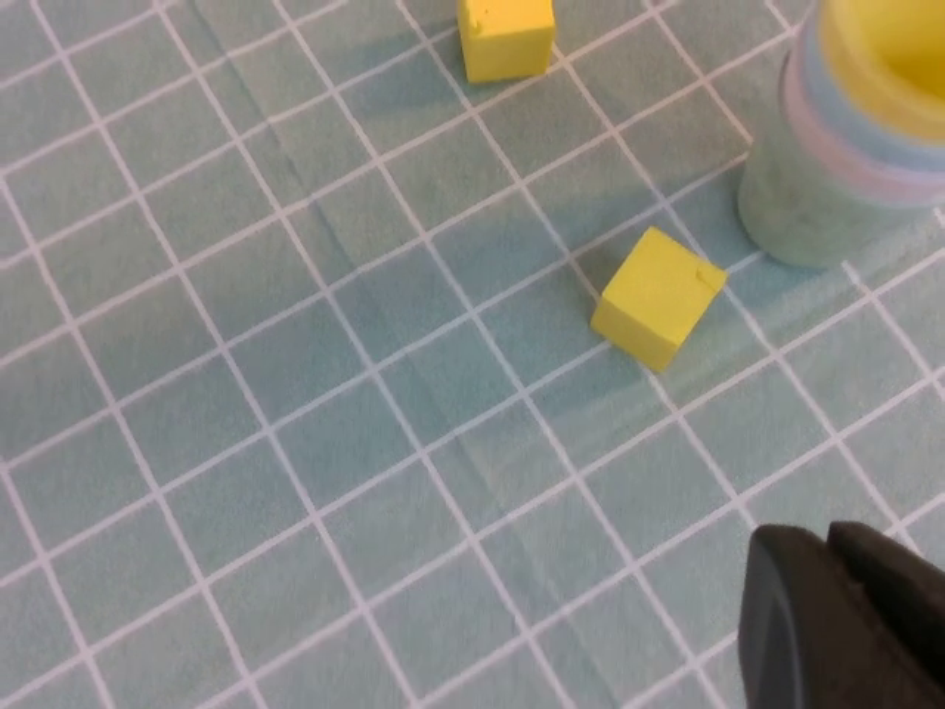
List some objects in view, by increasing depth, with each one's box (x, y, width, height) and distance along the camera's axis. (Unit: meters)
- stacked plastic cup: [738, 0, 207, 267], 0.278 m
- yellow cube: [591, 227, 135, 145], 0.334 m
- yellow cube: [458, 0, 97, 83], 0.370 m

